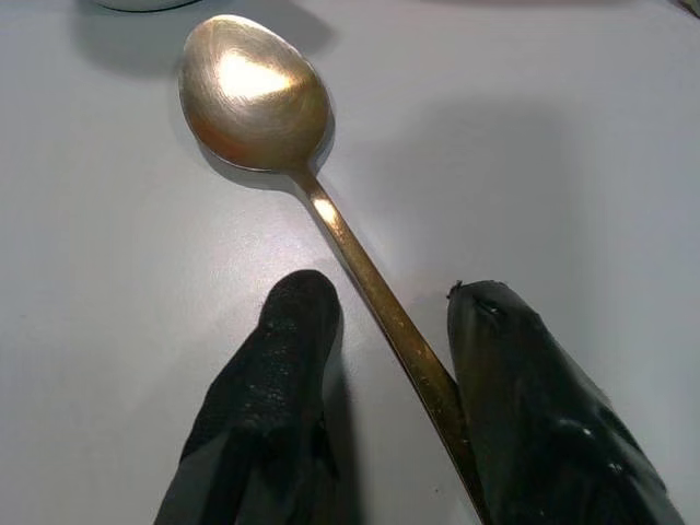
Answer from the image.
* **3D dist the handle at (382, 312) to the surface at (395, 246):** 2.1 cm
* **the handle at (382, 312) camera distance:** 10.1 cm
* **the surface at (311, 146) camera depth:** 12.2 cm
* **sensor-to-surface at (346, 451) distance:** 9.8 cm
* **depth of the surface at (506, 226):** 11.8 cm
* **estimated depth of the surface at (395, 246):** 11.5 cm
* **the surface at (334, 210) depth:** 11.3 cm
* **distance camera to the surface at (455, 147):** 12.8 cm
